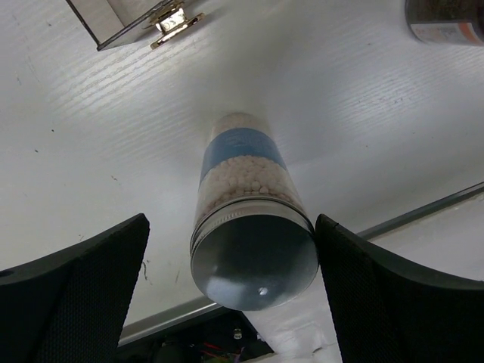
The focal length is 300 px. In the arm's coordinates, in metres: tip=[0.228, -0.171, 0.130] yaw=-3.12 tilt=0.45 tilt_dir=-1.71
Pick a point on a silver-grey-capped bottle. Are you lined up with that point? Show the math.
Silver-grey-capped bottle: pixel (253, 262)
Where the gripper would land: (229, 217)
Offset right in the picture ≈ 0.009 m
Offset up in the picture ≈ -0.004 m
Picture right, in the arm's axes = (cos(yaw), sin(yaw)) = (cos(-3.12), sin(-3.12)) = (-1.000, -0.022)
Picture up, in the arm's axes = (-sin(yaw), cos(yaw)) = (0.022, -1.000)
Move = offset right × picture right + offset up × picture up = 0.009 × (-1.000, -0.022) + (-0.004) × (0.022, -1.000) = (-0.009, 0.004) m
Goal = tip + move = (0.228, -0.171) + (-0.009, 0.004) = (0.219, -0.167) m
Distance to move = √((-0.009)² + 0.004²) = 0.010 m
Lined up (within 0.02 m)? 0.010 < 0.02, so yes
